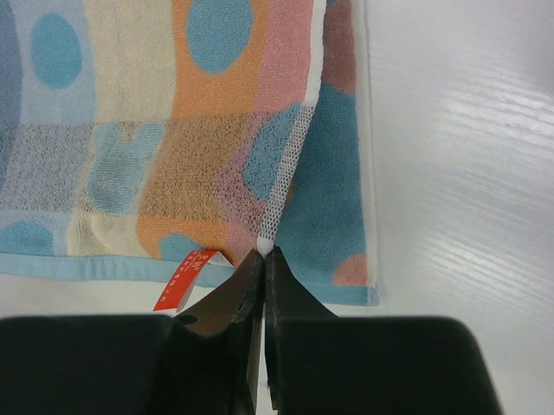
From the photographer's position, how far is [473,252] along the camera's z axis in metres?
0.180

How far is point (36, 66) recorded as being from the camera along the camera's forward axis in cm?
23.5

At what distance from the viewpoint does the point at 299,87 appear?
0.164 meters

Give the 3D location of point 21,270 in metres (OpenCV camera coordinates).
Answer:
(-0.189, 0.044, 0.248)

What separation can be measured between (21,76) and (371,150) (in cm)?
24.7

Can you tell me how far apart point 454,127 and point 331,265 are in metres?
0.102

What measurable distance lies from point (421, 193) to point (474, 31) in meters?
0.077

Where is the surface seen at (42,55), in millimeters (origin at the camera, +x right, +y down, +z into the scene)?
(-162, -106, 232)

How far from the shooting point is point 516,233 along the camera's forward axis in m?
0.169

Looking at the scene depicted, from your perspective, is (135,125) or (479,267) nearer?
(479,267)

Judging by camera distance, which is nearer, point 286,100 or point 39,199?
point 286,100

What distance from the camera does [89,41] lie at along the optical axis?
217 mm

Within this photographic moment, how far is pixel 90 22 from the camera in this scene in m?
0.214

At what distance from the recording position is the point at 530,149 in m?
0.156

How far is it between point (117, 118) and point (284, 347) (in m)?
0.225

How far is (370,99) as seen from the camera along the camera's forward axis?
17.5 cm

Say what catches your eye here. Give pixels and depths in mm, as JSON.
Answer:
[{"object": "red label", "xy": [183, 278], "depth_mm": 150}]

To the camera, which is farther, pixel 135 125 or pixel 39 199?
pixel 39 199
